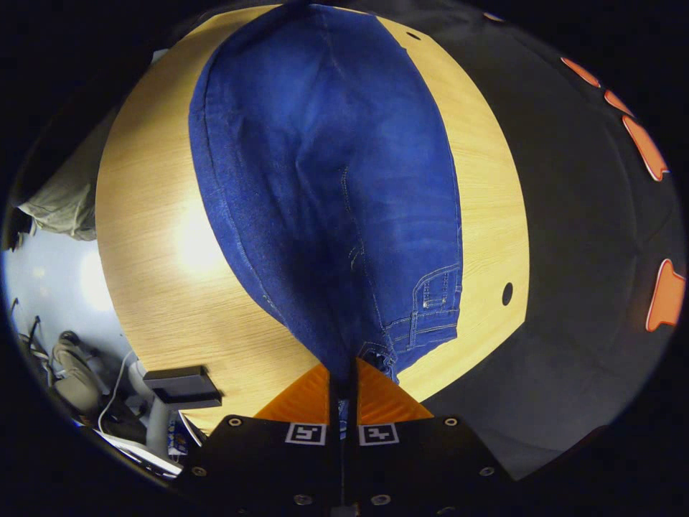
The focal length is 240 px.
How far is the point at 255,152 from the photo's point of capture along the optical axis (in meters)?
0.170

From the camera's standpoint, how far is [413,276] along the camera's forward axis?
0.834ft

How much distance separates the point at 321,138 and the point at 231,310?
20.2 cm

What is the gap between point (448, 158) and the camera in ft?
0.898

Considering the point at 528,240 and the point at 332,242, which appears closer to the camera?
the point at 332,242

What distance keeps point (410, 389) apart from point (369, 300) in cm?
19.6

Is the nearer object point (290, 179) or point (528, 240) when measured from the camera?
point (290, 179)

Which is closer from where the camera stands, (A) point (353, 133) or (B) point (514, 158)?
(A) point (353, 133)

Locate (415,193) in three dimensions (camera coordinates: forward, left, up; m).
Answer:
(0.247, -0.082, 0.085)

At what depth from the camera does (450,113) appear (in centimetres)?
28.8

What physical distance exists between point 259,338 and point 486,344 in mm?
423

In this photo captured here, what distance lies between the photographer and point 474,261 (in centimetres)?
31.6

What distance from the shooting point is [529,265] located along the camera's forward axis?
0.430m

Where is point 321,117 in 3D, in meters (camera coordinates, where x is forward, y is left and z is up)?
(0.192, 0.023, 0.163)

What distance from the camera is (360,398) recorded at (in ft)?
0.303

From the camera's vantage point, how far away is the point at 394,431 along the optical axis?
5.8 centimetres

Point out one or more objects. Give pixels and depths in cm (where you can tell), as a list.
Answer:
- table (152, 237): 14.8 cm
- jeans (331, 187): 20.8 cm
- dark stand (181, 388): 14.7 cm
- pale floor (59, 287)

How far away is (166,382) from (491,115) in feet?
2.551
